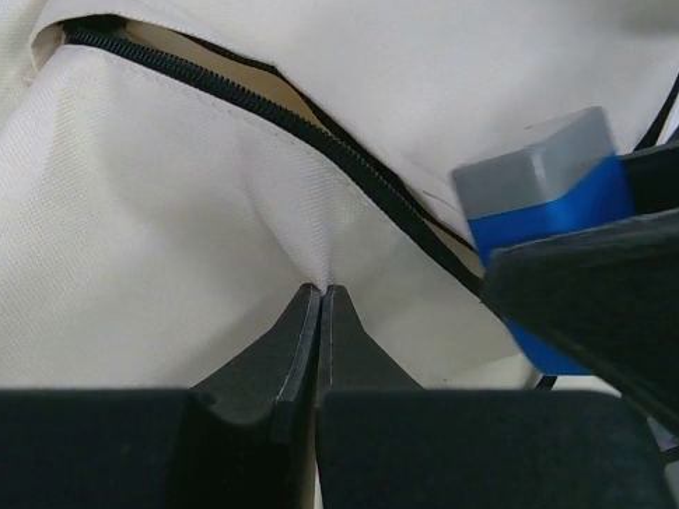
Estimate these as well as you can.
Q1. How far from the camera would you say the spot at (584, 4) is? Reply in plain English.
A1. The spot at (584, 4) lies at roughly 25.5 centimeters from the camera.

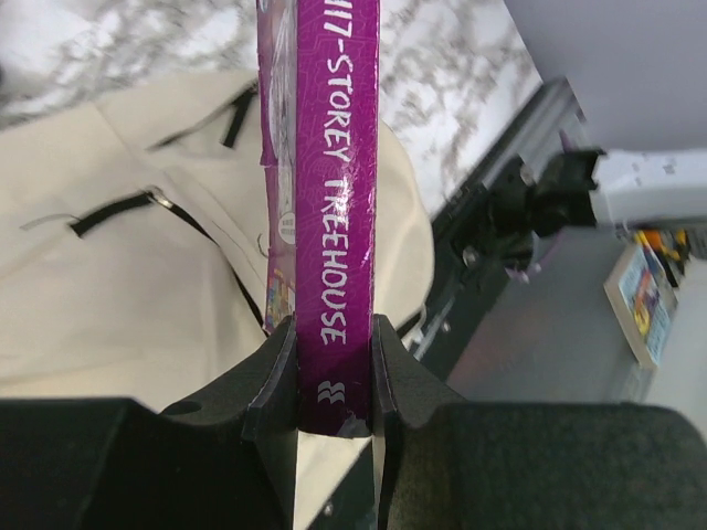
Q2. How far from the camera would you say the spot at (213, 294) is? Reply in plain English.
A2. The spot at (213, 294) lies at roughly 28.4 centimeters from the camera.

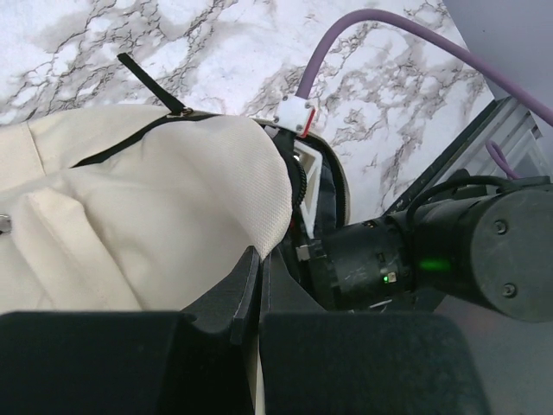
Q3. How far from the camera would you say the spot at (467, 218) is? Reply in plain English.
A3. The spot at (467, 218) lies at roughly 15.1 centimeters from the camera.

